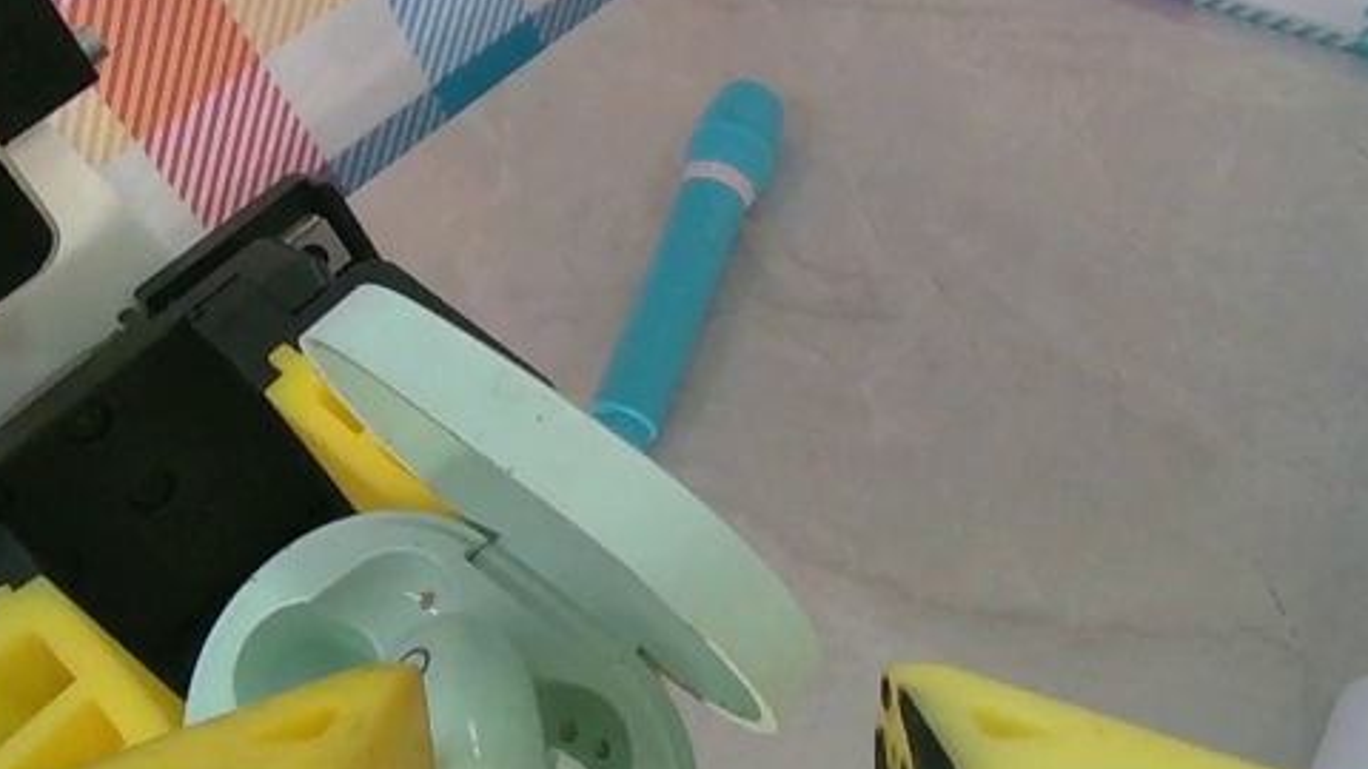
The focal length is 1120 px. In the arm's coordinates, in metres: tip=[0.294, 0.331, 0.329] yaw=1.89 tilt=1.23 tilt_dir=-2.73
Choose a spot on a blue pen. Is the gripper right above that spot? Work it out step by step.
Blue pen: at (691, 254)
Going straight down, the gripper lands: below the picture
Error right in the picture ~ -0.046 m
Error up in the picture ~ 0.339 m
Picture right, in the arm's axes = (cos(yaw), sin(yaw)) = (cos(1.89), sin(1.89)) = (-0.314, 0.949)
Picture up, in the arm's axes = (-sin(yaw), cos(yaw)) = (-0.949, -0.314)
Move = error right * picture right + error up * picture up = -0.046 * (-0.314, 0.949) + 0.339 * (-0.949, -0.314) = (-0.307, -0.150) m
New position = tip + move = (0.294, 0.331) + (-0.307, -0.150) = (-0.013, 0.181) m
Distance to move = sqrt((-0.307)**2 + (-0.150)**2) = 0.342 m
Lined up (within 0.02 m)? 0.342 >= 0.02, so no
